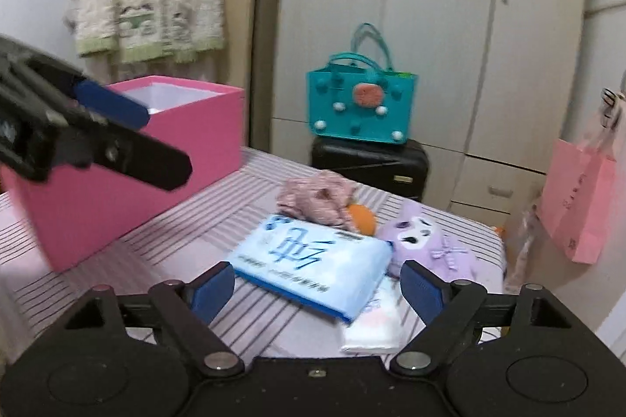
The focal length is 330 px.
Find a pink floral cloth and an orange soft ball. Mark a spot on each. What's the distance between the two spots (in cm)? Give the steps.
Pink floral cloth: at (318, 199), depth: about 27.8 cm
Orange soft ball: at (361, 215), depth: about 29.7 cm
Difference across the image: about 4.3 cm
Depth difference = 29.7 - 27.8 = 1.9 cm
Straight-line distance = sqrt(difference across the image^2 + depth difference^2) = sqrt(4.3^2 + 1.9^2) = 4.7 cm
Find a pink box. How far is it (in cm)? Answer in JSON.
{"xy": [77, 213], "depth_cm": 22.6}
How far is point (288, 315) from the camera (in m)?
0.231
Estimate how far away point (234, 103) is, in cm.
38.1
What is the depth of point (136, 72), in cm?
105.7
